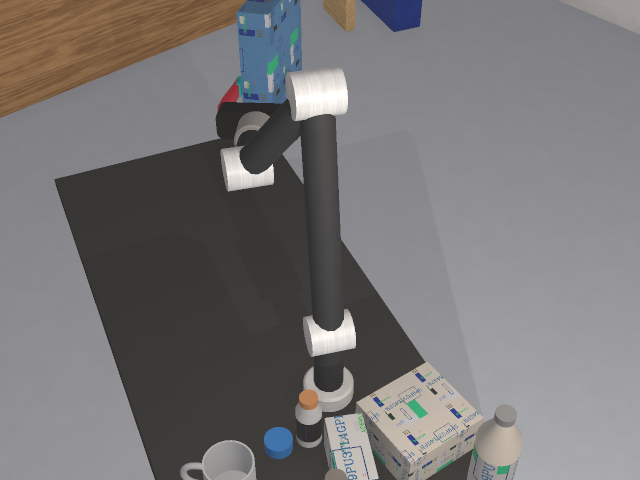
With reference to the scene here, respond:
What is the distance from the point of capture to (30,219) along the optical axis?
2.776 meters

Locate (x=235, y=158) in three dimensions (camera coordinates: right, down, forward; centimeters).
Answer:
(-12.6, -12.2, 125.8)

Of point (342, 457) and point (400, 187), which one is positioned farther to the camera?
point (400, 187)

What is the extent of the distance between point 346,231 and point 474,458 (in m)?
1.548

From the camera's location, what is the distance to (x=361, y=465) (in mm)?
1255

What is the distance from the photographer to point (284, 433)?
4.452 feet

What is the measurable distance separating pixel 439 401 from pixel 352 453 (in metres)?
0.169

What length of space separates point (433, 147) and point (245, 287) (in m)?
1.611

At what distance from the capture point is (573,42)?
365.4cm

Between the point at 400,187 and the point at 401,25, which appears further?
the point at 401,25

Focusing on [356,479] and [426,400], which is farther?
[426,400]

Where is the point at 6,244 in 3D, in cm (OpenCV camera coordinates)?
(-100.1, 1.4, 268.6)

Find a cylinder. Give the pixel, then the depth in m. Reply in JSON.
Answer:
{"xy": [278, 443], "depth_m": 1.343}

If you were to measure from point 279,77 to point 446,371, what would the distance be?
3.647 feet

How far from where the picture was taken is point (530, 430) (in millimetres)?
2166

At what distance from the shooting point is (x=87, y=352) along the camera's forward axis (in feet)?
7.728

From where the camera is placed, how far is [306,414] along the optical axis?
1.310m

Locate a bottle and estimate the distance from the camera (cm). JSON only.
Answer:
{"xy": [308, 419], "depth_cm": 131.3}

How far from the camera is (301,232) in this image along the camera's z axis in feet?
5.745
